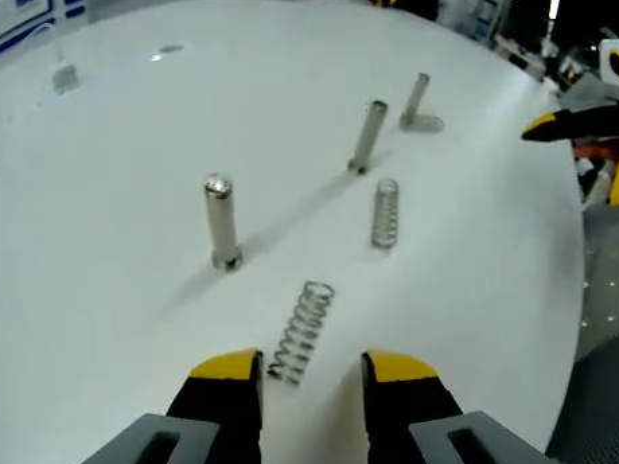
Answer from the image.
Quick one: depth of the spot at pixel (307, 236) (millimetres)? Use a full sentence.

The image puts the spot at pixel (307, 236) at a depth of 170 mm.

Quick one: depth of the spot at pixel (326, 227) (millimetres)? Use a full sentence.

The image puts the spot at pixel (326, 227) at a depth of 176 mm.

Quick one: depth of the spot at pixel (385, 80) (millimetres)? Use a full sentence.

The image puts the spot at pixel (385, 80) at a depth of 352 mm.

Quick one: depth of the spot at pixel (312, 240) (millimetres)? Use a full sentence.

The image puts the spot at pixel (312, 240) at a depth of 169 mm.

